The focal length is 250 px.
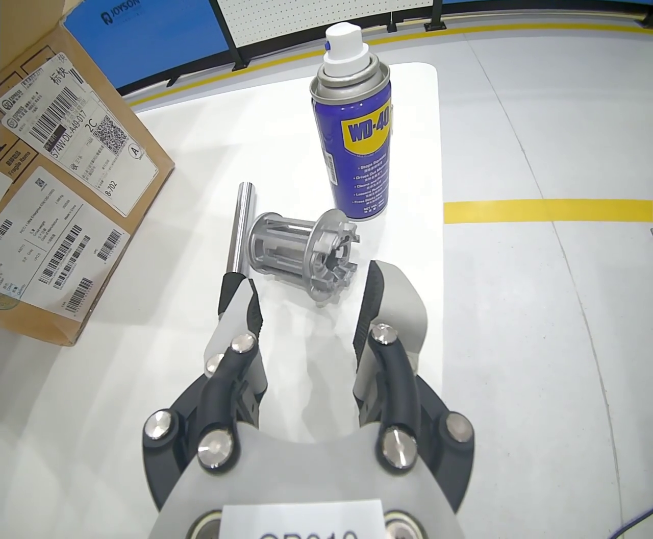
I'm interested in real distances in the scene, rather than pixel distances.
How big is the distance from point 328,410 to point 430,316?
0.08 m

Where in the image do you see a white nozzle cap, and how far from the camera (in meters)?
(346, 51), 0.111 meters

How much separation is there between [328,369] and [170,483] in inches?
4.09

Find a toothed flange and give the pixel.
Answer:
[300,254]

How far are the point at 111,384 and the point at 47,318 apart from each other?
84 mm

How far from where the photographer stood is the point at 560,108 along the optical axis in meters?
1.01

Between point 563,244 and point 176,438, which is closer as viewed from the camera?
point 176,438

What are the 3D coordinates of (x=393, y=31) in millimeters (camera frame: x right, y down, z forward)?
(581, -1811, 1702)

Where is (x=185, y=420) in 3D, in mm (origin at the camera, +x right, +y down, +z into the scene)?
(-39, 44, 72)

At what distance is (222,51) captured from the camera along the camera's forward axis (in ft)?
6.22

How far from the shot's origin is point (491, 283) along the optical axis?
0.73 m

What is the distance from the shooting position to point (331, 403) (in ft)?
0.48

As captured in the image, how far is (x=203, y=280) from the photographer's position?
0.701 feet

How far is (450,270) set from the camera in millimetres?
781

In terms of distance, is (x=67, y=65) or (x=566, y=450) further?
(x=566, y=450)

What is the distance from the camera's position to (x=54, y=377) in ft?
0.68

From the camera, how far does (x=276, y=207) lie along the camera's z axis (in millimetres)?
231

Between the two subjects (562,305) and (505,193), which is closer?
(562,305)

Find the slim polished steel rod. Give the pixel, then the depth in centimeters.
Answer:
(241,224), 21.0 centimeters

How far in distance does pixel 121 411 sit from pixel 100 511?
63 millimetres
